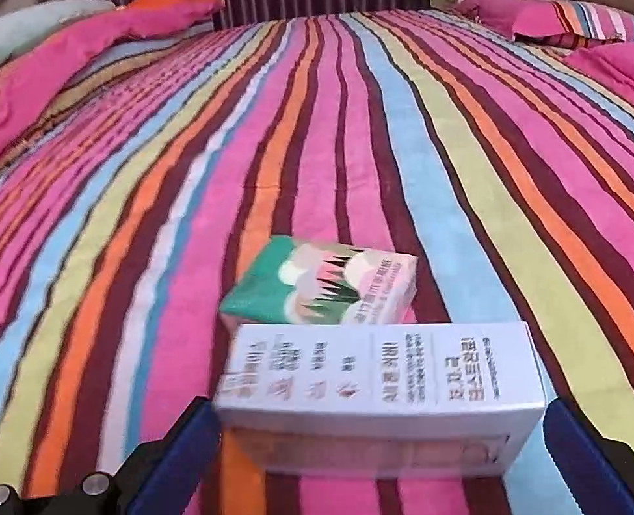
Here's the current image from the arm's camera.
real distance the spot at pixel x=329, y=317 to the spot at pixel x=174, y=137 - 12 inches.
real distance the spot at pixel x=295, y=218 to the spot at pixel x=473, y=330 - 6 inches.
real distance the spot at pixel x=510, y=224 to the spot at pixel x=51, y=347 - 10 inches.
